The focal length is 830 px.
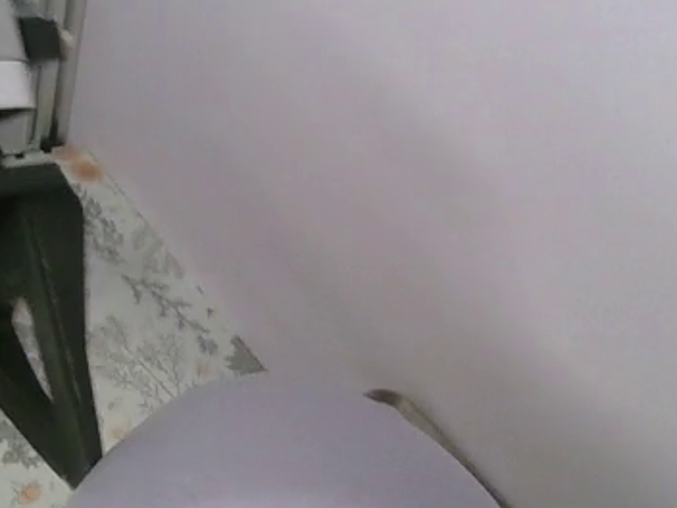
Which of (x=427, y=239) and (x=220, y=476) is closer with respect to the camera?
(x=220, y=476)

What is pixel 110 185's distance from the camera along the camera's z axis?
78.7cm

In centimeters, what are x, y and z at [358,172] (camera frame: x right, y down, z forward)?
(1.2, -5.3, 55.5)

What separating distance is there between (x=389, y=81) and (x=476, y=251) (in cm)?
11.6

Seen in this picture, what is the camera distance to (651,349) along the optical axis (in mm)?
437

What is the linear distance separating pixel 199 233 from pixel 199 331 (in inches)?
3.33

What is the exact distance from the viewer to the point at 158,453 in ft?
0.315

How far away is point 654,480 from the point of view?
0.454 m

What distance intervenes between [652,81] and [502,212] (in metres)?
0.110

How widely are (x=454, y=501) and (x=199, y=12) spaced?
0.597 metres

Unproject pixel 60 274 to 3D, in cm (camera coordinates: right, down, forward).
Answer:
(-7.7, 0.6, 22.3)

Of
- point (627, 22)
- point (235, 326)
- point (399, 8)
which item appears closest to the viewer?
point (627, 22)

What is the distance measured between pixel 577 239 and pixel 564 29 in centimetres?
10.7

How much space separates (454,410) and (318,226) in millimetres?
162

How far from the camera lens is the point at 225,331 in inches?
27.81

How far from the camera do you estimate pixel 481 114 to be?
47.7cm

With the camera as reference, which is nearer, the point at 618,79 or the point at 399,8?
the point at 618,79

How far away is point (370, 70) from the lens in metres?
0.526

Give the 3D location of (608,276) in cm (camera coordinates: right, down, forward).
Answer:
(14.1, 1.3, 44.4)

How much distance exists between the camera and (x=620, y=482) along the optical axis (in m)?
0.470

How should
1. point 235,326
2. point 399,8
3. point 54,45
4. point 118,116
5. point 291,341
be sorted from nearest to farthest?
point 54,45
point 399,8
point 291,341
point 235,326
point 118,116

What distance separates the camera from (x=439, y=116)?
19.59 inches
